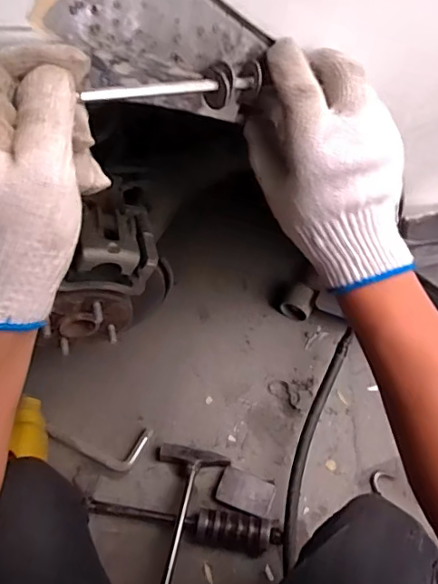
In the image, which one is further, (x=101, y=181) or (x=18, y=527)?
(x=18, y=527)

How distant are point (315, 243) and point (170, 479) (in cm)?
68.6

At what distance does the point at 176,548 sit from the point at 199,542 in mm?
38

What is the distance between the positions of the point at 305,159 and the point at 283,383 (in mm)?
736

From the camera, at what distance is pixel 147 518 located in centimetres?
88.8

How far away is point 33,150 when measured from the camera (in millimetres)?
250

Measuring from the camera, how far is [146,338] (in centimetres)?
103.0

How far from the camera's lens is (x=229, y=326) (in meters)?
1.05

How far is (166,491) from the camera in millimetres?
905

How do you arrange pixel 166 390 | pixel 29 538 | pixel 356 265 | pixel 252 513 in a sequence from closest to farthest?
pixel 356 265 < pixel 29 538 < pixel 252 513 < pixel 166 390

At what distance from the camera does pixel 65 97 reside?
0.26 m

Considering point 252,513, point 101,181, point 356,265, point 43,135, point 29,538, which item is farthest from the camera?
point 252,513

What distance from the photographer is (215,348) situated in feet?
3.38

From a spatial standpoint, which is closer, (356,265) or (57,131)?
(57,131)

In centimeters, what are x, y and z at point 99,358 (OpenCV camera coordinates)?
(-22.7, 12.6, 99.9)

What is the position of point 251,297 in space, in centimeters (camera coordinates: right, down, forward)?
(6.8, 1.2, 108.5)

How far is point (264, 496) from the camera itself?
0.90 m

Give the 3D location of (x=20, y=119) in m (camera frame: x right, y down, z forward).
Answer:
(-0.099, -0.086, 0.257)

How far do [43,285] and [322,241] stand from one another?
0.573ft

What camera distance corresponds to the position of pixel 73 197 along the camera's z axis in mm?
266

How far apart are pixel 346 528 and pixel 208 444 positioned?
0.38m
